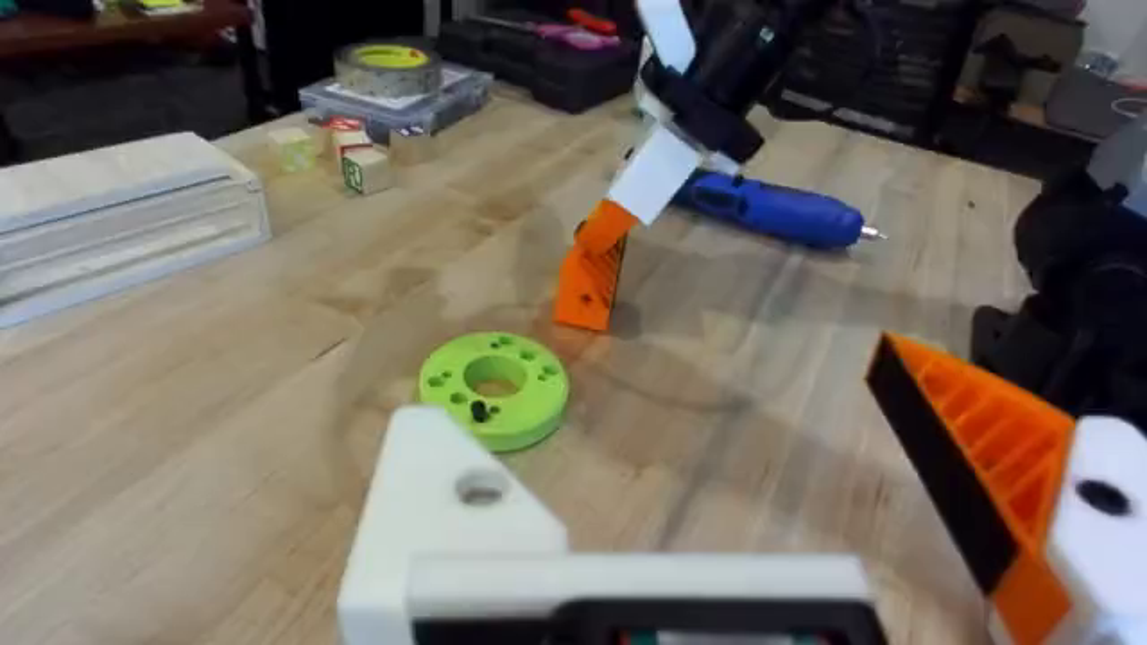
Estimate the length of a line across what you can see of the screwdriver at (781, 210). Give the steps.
Real size: about 4.2 cm
Endpoints: (776, 236), (787, 189)
Size in pixels = sqrt((787 - 776)^2 + (236 - 189)^2) = 48 px
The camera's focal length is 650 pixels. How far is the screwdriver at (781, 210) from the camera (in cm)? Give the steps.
Depth = focal length * real size / size in pixels = 650 * 4.2 / 48 = 56.9 cm
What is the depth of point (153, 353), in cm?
39.9
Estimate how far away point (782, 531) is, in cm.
34.7
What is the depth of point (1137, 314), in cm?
36.0
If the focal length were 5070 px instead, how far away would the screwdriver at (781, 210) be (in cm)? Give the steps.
Depth = focal length * real size / size in pixels = 5070 * 4.2 / 48 = 443.6 cm
